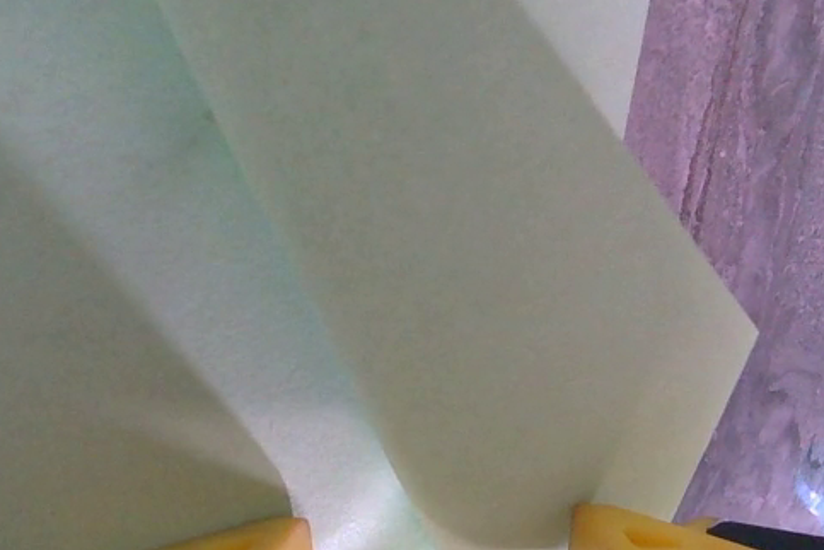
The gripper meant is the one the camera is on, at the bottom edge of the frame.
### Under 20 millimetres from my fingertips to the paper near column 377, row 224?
no

